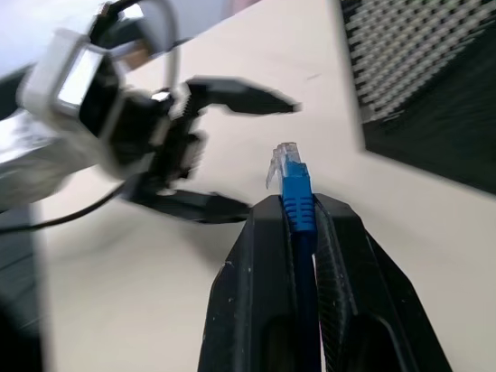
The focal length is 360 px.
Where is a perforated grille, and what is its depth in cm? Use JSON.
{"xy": [421, 7], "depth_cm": 20.9}
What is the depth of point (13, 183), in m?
0.26
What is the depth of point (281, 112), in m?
0.23
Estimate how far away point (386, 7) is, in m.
0.22
